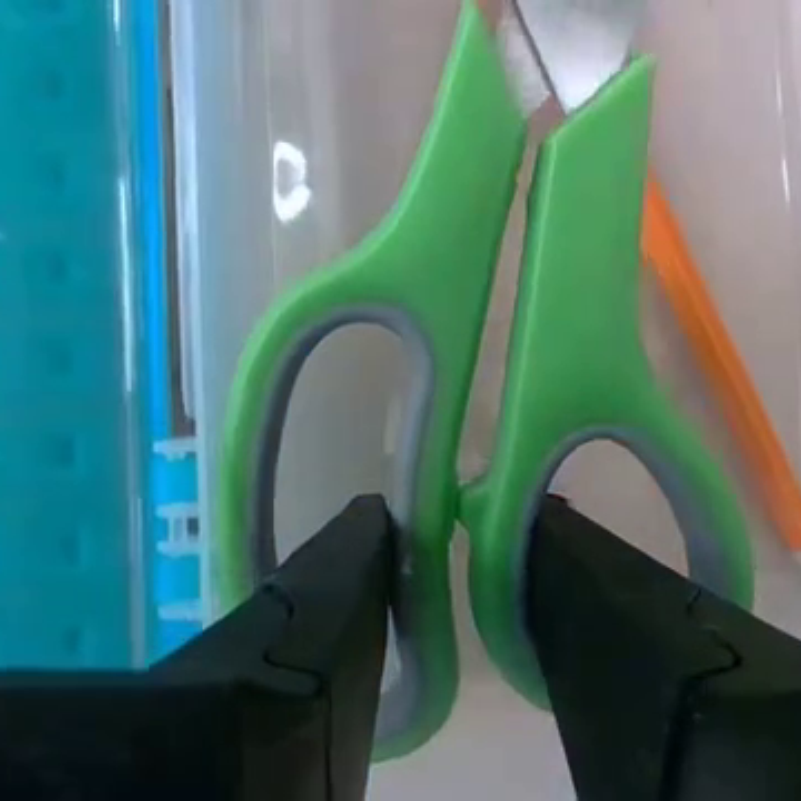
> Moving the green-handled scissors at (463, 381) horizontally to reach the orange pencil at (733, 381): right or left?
right
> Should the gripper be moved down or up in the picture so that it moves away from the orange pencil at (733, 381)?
down
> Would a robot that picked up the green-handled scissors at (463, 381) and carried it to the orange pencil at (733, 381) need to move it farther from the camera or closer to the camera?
farther
